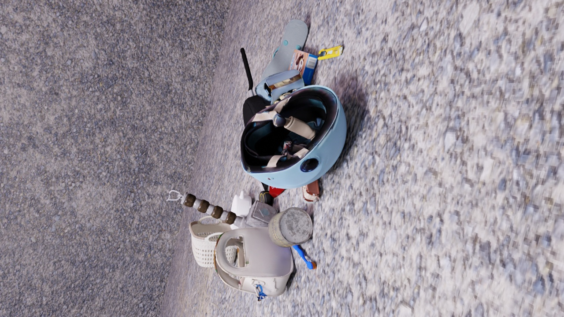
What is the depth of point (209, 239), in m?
1.494
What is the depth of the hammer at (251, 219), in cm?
121.9
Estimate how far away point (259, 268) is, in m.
1.004
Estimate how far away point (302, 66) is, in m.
1.214
